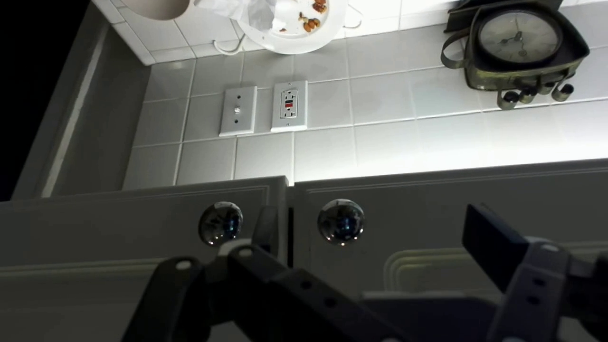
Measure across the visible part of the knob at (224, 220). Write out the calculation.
Physical span ≈ 3.1 cm
Edges: (198, 232), (241, 213)
Apparent span = √((241 − 198)² + (232 − 213)²) = 47 px
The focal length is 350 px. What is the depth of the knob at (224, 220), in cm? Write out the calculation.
Depth = focal length × physical span ÷ apparent span = 350 × 3.1 ÷ 47 = 23.1 cm
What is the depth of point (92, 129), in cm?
72.5
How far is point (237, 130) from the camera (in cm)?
64.9
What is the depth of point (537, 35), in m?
0.594
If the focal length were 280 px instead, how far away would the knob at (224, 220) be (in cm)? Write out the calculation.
Depth = focal length × physical span ÷ apparent span = 280 × 3.1 ÷ 47 = 18.5 cm
